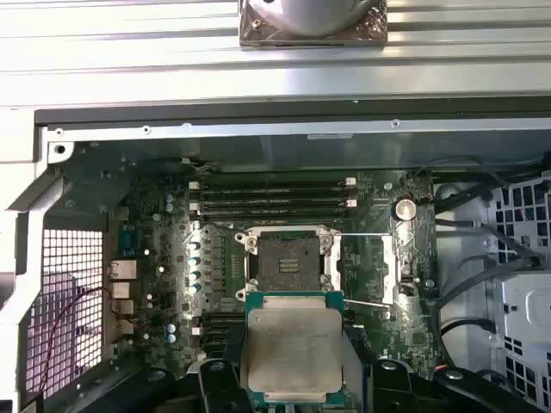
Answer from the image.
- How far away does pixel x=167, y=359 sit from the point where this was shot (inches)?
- 12.8 inches from the camera.
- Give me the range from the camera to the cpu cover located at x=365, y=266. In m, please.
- 0.329 meters or so.
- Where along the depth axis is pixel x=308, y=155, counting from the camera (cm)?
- It's roughly 28.3 centimeters from the lens.
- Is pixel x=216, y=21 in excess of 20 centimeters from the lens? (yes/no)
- Yes
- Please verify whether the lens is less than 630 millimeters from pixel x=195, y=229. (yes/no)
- Yes
